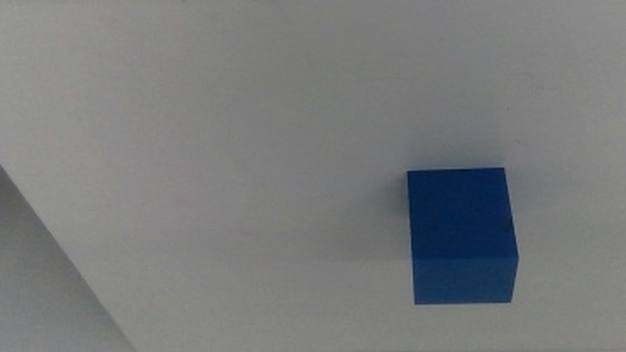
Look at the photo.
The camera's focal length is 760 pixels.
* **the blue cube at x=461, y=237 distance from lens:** 370 mm
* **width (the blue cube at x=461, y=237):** 50 mm
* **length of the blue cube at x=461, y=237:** 71 mm
